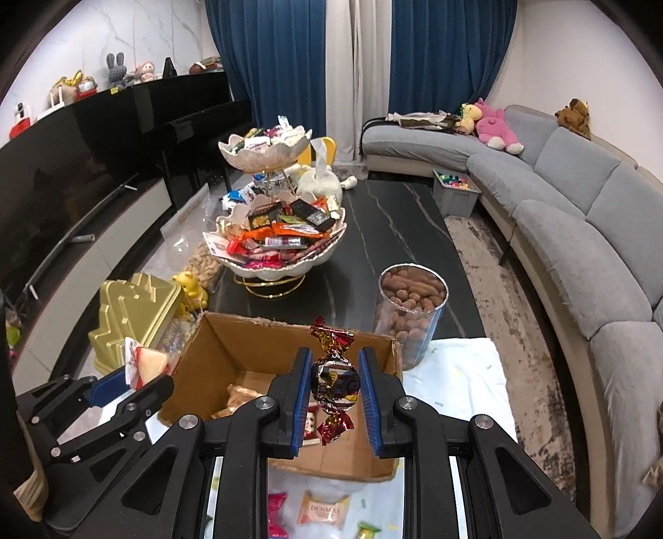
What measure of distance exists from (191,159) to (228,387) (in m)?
1.852

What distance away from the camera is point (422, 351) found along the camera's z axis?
361 mm

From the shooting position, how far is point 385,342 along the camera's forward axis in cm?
26.6

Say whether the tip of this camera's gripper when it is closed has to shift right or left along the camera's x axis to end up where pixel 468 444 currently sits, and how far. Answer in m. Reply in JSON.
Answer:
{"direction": "right", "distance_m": 0.040}

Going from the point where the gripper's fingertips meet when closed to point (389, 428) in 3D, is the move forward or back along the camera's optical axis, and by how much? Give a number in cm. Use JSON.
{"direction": "back", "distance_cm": 6.0}

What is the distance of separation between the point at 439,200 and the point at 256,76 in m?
2.047

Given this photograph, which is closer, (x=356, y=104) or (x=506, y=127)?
(x=506, y=127)

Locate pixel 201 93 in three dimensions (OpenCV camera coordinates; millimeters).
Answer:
(-1186, -1691, 1540)

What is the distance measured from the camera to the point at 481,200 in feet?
4.430

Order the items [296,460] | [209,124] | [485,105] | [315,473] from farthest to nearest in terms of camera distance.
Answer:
[485,105] > [209,124] > [296,460] > [315,473]

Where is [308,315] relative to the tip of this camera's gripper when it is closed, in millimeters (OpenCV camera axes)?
(-51, 20, 348)

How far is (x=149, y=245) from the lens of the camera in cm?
129.5

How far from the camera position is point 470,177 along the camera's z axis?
1.465 meters

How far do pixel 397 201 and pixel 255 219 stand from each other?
481 mm

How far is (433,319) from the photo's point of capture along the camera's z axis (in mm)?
309

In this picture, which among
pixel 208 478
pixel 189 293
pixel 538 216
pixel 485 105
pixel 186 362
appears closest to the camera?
pixel 208 478

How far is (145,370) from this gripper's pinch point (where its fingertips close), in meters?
0.145

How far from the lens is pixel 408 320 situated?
0.309 metres

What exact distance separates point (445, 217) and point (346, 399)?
1.632m

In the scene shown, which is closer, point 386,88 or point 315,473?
point 315,473

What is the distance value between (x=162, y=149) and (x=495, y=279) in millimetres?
2075

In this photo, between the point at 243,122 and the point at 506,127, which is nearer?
the point at 506,127

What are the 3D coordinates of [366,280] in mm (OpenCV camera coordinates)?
(65, -10, 540)

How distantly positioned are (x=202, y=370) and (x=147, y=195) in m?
1.445

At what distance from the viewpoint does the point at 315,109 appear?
1.960 metres

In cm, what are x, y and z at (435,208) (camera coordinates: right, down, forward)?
(33.0, -25.2, 77.0)

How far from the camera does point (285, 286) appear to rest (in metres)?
0.528
